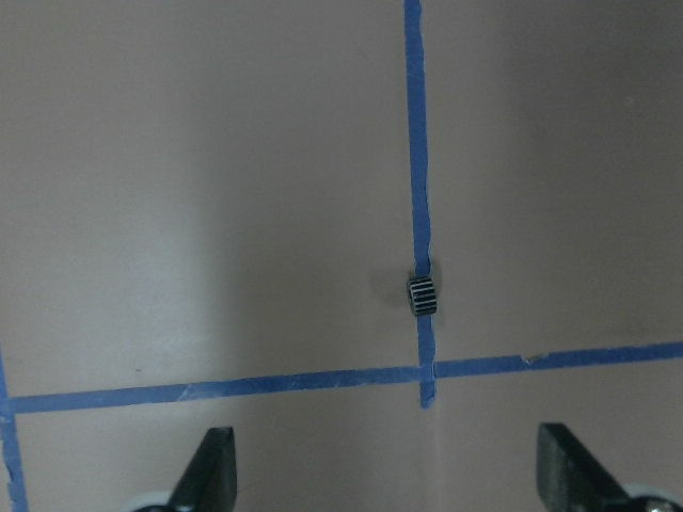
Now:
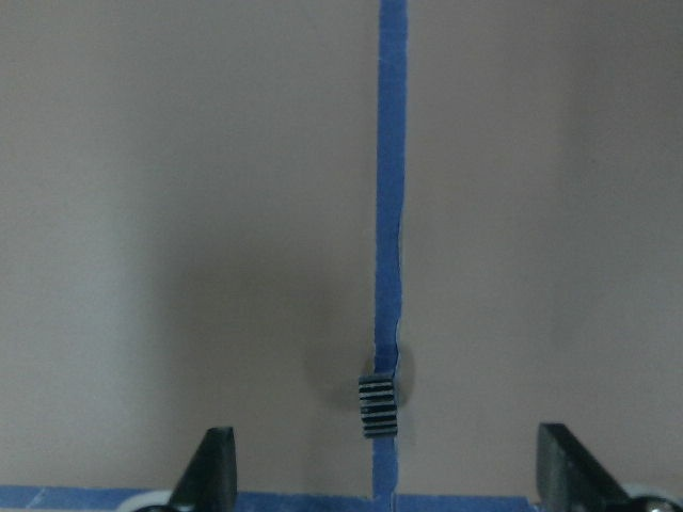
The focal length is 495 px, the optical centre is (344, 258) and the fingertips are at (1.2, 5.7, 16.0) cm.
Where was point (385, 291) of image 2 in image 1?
[419, 224]
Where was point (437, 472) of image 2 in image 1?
[463, 344]
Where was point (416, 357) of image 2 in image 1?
[443, 267]
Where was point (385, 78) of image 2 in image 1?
[410, 86]
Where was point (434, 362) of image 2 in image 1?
[457, 269]
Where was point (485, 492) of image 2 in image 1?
[494, 354]
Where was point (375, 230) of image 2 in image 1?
[409, 185]
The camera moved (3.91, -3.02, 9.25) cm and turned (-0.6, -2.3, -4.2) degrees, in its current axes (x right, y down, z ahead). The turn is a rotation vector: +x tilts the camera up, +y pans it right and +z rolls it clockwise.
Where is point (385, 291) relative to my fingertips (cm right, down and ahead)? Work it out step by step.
Match in image 1: (419, 224)
Lens distortion: small
Without the rotation = (419, 224) rotated by (0.6, 2.3, 4.2) degrees = (442, 225)
Disparity in y = 225 − 291 = -66 px
Pixels from centre = 225 − 258 = -33 px
Depth = (focal length × move down − pixels from centre × move ahead) ÷ disparity = (495 × (-3.02) − (-33) × 9.25) ÷ (-66) = (-1494.9 − (-305.25)) ÷ (-66) = -1189.65 ÷ (-66) = 18.0 cm
Right of the camera = (x − centre x) × depth ÷ focal length = (385 − 344) × 18.0 ÷ 495 = 1.5 cm
Down from the camera = (y − centre y) × depth ÷ focal length = (291 − 258) × 18.0 ÷ 495 = 1.2 cm
From the fingertips = (right, down, depth) − fingertips = (1.5, 1.2, 18.0) − (1.2, 5.7, 16.0) = (0.3, -4.5, 2.0) cm
Would closing now pinch that exact spot? no
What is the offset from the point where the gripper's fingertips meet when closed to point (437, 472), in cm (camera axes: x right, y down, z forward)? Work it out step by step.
Match in image 1: (463, 344)
Lens distortion: small
Without the rotation = (463, 344) rotated by (0.6, 2.3, 4.2) degrees = (477, 349)
Disparity in y = 349 − 472 = -123 px
Pixels from centre = 349 − 258 = 91 px
Depth = (focal length × move down − pixels from centre × move ahead) ÷ disparity = (495 × (-3.02) − 91 × 9.25) ÷ (-123) = (-1494.9 − 841.75) ÷ (-123) = -2336.65 ÷ (-123) = 19.0 cm
Right of the camera = (x − centre x) × depth ÷ focal length = (437 − 344) × 19.0 ÷ 495 = 3.6 cm
Down from the camera = (y − centre y) × depth ÷ focal length = (472 − 258) × 19.0 ÷ 495 = 8.2 cm
From the fingertips = (right, down, depth) − fingertips = (3.6, 8.2, 19.0) − (1.2, 5.7, 16.0) = (2.4, 2.5, 3.0) cm
Would closing now pinch that exact spot? no
